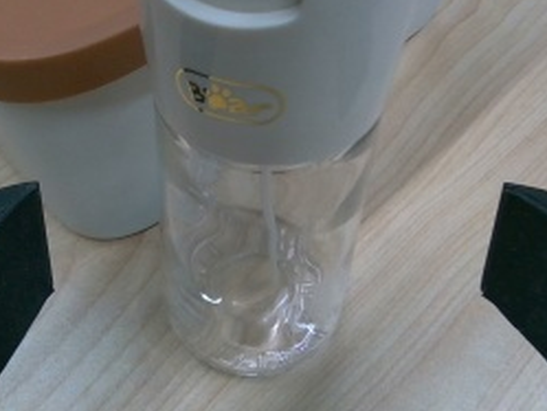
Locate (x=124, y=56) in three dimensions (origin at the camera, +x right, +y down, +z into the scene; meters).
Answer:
(-0.037, -0.037, 0.113)

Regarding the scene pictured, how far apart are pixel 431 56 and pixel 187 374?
0.202m

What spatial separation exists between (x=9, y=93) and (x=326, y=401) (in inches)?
5.19

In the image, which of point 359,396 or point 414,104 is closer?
point 359,396

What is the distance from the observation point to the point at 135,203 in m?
0.172

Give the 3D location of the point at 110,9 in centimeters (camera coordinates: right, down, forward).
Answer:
(-4.4, -5.3, 12.5)

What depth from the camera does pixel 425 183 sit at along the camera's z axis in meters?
0.213

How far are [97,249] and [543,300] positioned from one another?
151 millimetres

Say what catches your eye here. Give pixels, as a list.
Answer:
- bottle [260, 256]

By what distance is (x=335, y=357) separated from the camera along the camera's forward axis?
168 millimetres

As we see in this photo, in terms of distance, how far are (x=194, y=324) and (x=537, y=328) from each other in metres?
0.101

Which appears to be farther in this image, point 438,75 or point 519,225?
point 438,75

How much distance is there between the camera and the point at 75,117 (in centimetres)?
12.3

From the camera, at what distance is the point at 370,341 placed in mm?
172

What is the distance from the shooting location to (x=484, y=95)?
0.805 feet

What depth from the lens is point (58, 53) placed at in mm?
103

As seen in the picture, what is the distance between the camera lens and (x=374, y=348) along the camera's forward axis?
0.561 feet
